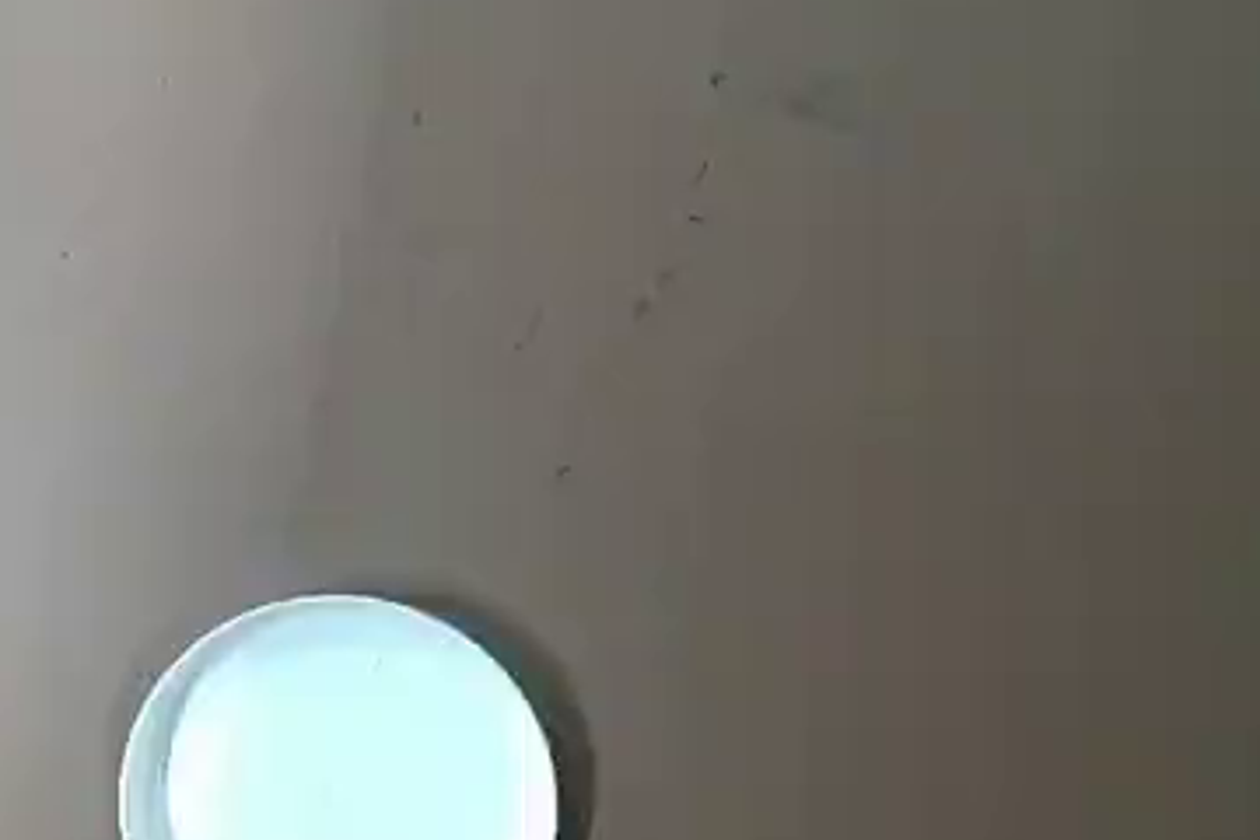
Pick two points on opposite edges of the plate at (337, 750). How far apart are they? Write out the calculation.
Real span ≈ 18.3 cm
Opposite edges: (121, 818), (551, 758)
Span in the image = √((551 - 121)² + (818 - 758)²) = 434 px
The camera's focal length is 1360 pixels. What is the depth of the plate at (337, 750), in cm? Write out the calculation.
Depth = focal length × real span / span in the image = 1360 × 18.3 / 434 = 57.3 cm
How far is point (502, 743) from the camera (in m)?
0.57
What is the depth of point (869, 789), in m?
0.58
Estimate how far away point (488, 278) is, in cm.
55.8
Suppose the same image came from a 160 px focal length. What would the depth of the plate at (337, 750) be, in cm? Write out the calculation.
Depth = focal length × real span / span in the image = 160 × 18.3 / 434 = 6.7 cm
